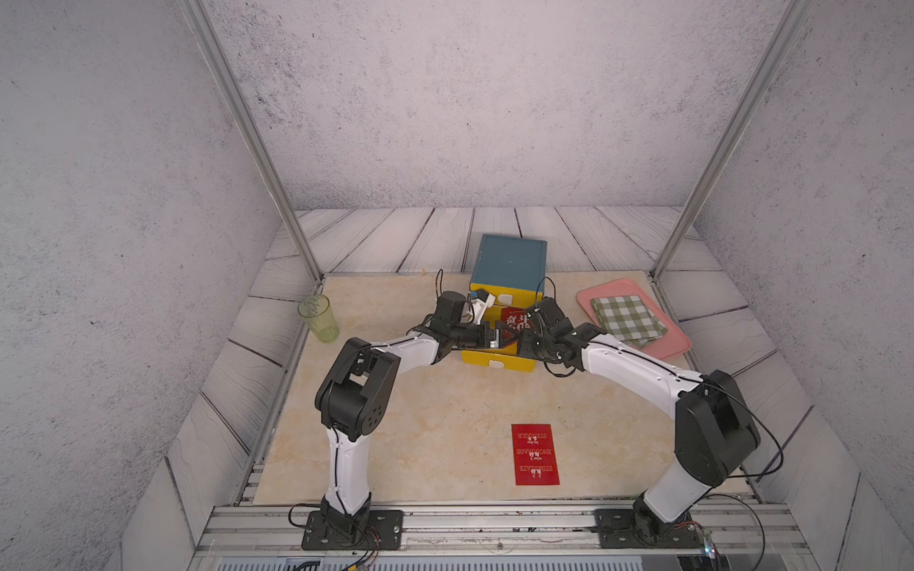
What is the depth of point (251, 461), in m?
0.885
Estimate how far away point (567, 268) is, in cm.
126.6
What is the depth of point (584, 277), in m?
1.245
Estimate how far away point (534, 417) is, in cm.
91.1
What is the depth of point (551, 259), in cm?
123.6
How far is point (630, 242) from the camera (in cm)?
118.4
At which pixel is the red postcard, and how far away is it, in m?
(534, 458), 0.842 m
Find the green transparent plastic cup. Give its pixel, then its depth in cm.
(326, 331), 103.6 cm
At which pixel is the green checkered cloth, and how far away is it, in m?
(629, 318), 1.095 m
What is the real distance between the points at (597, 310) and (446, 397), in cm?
53.8
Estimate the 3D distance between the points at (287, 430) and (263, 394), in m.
0.132
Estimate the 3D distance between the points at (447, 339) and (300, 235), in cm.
66.2
